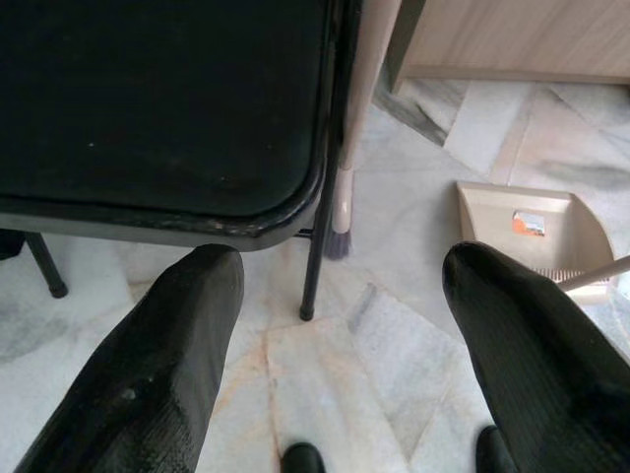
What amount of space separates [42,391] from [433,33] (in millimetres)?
871

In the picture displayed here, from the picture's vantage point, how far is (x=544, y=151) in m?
0.839

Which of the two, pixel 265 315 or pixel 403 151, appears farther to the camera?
pixel 403 151

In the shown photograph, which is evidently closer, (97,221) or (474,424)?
(97,221)

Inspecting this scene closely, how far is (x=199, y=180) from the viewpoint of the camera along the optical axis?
30.6 centimetres

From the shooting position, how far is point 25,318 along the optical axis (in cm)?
63.5

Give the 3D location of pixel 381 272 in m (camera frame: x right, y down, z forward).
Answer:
(0.107, 0.068, 0.715)

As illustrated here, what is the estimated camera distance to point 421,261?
730 millimetres

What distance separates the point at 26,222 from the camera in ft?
0.948

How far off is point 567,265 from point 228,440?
0.663 meters

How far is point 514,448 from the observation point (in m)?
0.071

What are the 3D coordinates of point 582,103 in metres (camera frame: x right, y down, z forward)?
(0.578, -0.289, 0.884)

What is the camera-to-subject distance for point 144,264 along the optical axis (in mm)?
676

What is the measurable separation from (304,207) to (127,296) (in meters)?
0.481

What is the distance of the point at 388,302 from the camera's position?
0.699 metres

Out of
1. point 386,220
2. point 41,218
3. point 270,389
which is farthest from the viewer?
point 386,220

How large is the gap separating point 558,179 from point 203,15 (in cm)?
76.0

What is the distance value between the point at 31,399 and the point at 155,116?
54.4 cm

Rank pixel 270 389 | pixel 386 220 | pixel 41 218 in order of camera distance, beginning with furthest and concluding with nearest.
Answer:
pixel 386 220 → pixel 270 389 → pixel 41 218

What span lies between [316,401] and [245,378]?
119 millimetres

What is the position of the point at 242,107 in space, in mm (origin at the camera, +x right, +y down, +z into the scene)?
(-66, -105, 330)

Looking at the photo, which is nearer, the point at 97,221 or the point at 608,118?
the point at 97,221

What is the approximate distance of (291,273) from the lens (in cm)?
69.6
